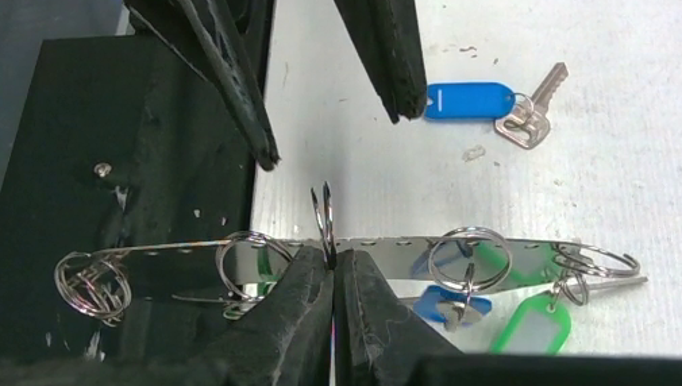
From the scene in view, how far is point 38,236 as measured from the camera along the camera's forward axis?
29.5 centimetres

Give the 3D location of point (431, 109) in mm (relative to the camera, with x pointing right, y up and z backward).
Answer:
(46, 42, -296)

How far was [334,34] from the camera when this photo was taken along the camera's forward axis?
12.88 inches

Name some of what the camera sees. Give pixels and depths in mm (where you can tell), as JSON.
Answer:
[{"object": "keyring", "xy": [436, 269]}, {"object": "green key", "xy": [534, 325], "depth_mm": 251}, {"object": "blue key", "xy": [442, 308]}]

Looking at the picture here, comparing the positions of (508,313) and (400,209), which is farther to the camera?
(400,209)

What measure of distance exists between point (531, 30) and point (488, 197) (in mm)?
101

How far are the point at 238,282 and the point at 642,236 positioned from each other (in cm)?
19.4

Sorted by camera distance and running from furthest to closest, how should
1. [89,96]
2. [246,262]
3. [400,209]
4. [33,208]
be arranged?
[89,96] → [33,208] → [400,209] → [246,262]

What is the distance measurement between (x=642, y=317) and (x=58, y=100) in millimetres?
315

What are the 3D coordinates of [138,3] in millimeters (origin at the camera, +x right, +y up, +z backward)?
(-56, 53, -163)

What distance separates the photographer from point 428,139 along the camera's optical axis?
11.59 inches

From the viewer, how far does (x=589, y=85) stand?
0.296 m

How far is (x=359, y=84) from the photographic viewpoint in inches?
12.28

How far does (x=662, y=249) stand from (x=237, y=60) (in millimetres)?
219

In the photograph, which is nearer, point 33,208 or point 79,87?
point 33,208

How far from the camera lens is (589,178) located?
276 millimetres

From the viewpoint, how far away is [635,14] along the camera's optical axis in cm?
31.0

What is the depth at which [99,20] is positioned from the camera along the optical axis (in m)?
0.349
